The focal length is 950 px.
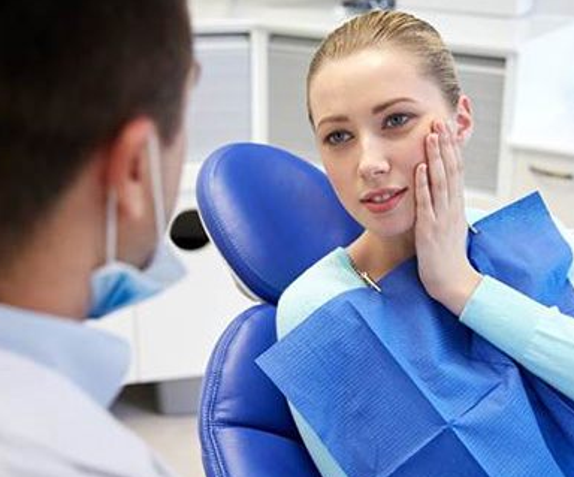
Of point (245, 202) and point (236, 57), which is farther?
point (236, 57)

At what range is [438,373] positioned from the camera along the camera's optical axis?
116cm

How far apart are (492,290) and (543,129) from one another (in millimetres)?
1222

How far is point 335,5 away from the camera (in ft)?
8.91

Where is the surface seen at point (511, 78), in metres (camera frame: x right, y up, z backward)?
(0.51, 0.36, -2.17)

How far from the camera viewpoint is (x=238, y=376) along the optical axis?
1.20 meters

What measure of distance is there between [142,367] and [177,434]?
0.71 ft

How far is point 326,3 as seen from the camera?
276 centimetres

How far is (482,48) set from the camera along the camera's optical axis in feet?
7.11

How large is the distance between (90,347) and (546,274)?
730 millimetres

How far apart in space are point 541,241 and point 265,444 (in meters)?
0.46

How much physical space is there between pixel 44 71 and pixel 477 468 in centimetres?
73

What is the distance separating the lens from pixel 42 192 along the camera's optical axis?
64cm

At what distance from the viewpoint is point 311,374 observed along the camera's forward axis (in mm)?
1148

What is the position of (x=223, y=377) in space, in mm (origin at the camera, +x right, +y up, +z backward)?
(-80, -175, -1190)

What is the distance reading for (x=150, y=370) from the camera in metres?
2.60

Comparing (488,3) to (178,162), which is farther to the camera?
(488,3)

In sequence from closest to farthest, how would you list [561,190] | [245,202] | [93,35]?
[93,35], [245,202], [561,190]

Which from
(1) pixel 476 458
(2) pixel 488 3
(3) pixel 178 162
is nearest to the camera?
(3) pixel 178 162

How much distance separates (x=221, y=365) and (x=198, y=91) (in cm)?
131

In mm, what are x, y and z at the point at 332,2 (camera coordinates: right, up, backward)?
(133, 690, -2782)

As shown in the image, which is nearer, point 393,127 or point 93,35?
point 93,35

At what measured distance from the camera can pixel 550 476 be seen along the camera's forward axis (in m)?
1.13
